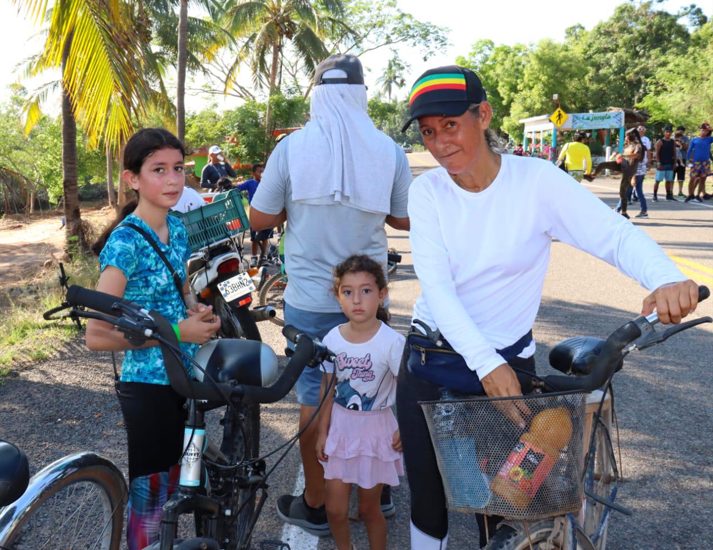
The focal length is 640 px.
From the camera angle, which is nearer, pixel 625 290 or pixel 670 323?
pixel 670 323

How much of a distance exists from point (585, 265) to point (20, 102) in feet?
157

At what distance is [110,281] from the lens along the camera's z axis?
226 cm

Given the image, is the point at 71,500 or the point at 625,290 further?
the point at 625,290

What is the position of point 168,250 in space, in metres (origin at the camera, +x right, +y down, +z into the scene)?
(-0.74, -0.10, 2.53)

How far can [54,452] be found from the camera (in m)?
4.12

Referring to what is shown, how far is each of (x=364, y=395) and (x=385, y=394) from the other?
0.10 metres

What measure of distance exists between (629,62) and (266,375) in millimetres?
55605

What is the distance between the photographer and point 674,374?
17.2ft

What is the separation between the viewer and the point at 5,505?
1.89m

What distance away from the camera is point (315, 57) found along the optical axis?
109 ft

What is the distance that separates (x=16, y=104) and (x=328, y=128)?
2037 inches

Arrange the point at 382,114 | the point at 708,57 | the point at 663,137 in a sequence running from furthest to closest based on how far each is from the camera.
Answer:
1. the point at 382,114
2. the point at 708,57
3. the point at 663,137

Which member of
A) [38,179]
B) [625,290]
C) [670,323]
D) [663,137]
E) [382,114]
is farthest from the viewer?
[382,114]

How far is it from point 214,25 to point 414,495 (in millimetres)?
30750

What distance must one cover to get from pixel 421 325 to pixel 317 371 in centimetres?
119

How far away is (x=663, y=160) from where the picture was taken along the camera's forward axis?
56.3ft

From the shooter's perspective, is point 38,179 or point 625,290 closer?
point 625,290

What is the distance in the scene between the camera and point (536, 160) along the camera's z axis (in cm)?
211

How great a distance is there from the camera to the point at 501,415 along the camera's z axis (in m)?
1.76

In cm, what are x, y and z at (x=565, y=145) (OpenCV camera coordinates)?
(479, -297, 1468)

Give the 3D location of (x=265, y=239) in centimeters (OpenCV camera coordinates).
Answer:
(-148, -59, 1046)

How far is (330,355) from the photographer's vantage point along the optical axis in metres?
2.23
